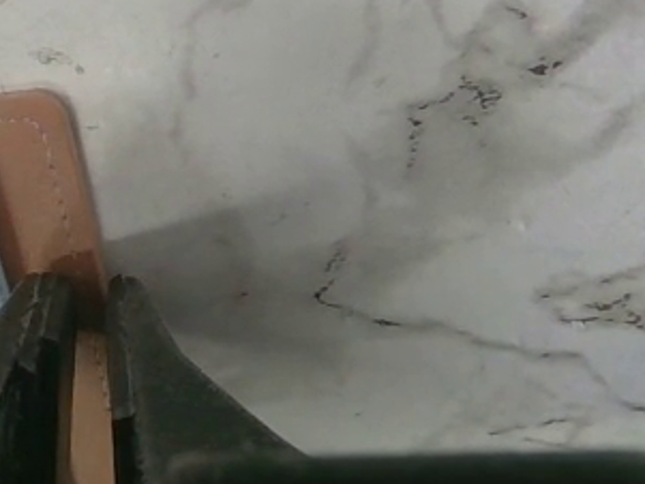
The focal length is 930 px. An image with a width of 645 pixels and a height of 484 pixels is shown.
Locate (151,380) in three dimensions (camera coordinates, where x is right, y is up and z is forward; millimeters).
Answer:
(-18, -14, 96)

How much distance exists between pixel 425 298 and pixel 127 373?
5.7 centimetres

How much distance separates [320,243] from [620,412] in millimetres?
50

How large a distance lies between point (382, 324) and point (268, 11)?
0.166 ft

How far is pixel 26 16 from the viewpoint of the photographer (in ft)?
0.423

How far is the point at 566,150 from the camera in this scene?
131 millimetres

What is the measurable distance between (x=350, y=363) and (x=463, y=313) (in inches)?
0.75

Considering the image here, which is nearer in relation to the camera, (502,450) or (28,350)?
(28,350)

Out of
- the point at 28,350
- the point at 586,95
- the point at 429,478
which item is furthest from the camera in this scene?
the point at 586,95

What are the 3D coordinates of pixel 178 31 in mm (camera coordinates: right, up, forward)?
(-20, 30, 128)

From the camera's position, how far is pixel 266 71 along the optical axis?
5.11 inches

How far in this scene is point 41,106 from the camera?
13.5cm

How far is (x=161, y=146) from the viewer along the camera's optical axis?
13.6 centimetres

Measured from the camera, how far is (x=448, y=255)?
0.460 feet

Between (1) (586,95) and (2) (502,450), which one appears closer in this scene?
(1) (586,95)

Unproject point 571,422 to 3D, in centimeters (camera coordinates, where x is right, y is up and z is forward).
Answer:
(3.6, -2.7, 15.1)

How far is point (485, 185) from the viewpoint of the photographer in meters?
0.135

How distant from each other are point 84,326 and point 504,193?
6.9 centimetres

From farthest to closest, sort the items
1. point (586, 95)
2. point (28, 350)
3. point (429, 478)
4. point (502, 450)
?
1. point (502, 450)
2. point (586, 95)
3. point (28, 350)
4. point (429, 478)

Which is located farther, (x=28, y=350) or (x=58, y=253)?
(x=58, y=253)

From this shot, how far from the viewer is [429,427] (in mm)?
154

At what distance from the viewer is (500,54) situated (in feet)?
0.414
